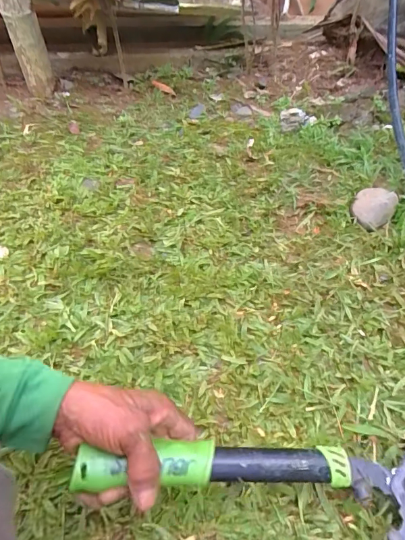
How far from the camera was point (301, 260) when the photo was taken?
668 mm

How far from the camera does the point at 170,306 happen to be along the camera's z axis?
62.7cm

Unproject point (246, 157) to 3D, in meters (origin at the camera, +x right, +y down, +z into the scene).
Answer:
(0.101, -0.260, 0.870)

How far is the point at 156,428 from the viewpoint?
410 mm

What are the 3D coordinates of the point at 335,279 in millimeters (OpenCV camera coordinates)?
(217, 13, 635)

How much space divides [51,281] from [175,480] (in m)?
0.396

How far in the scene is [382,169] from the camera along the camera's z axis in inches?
30.44

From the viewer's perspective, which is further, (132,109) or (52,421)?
(132,109)

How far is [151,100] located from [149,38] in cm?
28.1

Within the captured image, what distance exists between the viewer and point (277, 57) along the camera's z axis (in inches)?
45.31

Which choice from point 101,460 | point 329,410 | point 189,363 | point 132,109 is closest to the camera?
point 101,460

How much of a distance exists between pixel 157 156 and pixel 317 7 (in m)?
1.255

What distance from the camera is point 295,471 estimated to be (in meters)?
0.412

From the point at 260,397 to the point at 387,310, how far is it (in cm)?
23.8

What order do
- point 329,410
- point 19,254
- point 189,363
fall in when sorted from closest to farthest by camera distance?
point 329,410, point 189,363, point 19,254

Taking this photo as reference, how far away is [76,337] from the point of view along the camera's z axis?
1.979ft

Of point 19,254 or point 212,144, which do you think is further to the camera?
point 212,144

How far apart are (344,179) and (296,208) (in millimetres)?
135

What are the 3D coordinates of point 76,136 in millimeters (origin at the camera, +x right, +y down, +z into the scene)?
(-309, -331, 951)

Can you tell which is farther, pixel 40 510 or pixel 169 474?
pixel 40 510

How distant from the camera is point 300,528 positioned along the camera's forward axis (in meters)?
0.438

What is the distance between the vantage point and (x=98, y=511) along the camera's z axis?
1.539ft

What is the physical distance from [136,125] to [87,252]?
0.456 m
